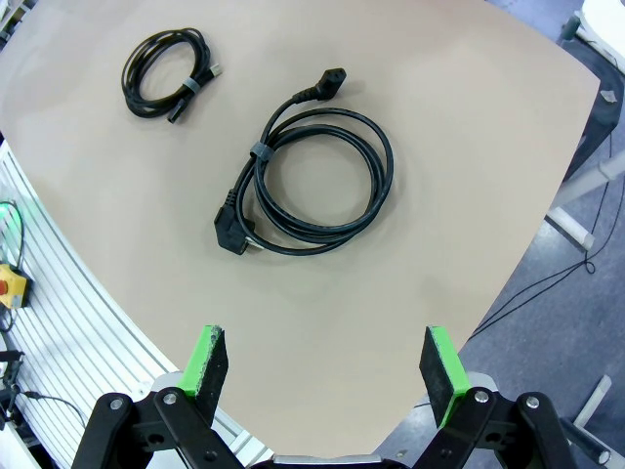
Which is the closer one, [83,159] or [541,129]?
[541,129]

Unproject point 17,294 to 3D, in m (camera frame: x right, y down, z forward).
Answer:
(-0.644, 0.113, 0.562)

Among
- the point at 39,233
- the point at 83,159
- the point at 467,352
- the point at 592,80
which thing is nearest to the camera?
the point at 592,80

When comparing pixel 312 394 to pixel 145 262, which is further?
pixel 145 262

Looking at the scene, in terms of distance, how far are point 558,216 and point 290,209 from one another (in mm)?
1187

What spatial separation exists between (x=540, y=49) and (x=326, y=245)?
370 mm

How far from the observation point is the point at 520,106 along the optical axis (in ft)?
1.081

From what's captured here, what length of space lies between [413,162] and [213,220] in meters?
0.222

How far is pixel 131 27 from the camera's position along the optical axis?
1.476ft

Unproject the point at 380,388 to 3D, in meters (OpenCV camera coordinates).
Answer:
(0.066, 0.144, 0.323)

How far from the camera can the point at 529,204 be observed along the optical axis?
318 mm

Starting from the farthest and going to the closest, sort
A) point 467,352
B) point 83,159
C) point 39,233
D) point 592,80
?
point 467,352 > point 39,233 > point 83,159 > point 592,80

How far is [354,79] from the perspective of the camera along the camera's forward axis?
36.7 cm

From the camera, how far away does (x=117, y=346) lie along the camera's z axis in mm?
542

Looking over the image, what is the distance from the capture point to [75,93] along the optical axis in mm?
454

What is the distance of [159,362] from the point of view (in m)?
0.524

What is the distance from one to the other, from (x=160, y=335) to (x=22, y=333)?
56.1cm

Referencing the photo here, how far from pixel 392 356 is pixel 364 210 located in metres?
0.146

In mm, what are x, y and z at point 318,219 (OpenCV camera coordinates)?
(5, -23, 354)

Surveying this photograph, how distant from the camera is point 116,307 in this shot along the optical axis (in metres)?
0.552

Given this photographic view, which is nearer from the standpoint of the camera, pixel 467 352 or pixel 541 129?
pixel 541 129

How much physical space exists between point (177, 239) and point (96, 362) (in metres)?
0.380

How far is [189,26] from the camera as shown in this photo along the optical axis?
424 millimetres
